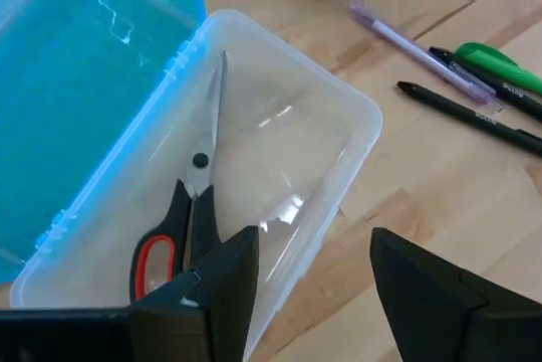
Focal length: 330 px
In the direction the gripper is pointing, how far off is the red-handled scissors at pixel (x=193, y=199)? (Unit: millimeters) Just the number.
115
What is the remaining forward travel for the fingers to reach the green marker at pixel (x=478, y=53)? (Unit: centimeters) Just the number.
18.5
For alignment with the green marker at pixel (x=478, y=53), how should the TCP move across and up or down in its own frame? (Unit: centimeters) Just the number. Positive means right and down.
(+14.5, -6.6)
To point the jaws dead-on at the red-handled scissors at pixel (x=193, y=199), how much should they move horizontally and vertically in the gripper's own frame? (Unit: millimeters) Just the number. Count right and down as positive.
(-76, +32)
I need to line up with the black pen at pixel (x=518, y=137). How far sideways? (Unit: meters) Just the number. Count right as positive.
+0.174
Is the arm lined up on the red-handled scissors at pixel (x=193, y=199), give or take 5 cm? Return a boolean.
False
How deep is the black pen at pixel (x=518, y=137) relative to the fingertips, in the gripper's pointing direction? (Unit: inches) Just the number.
6.2
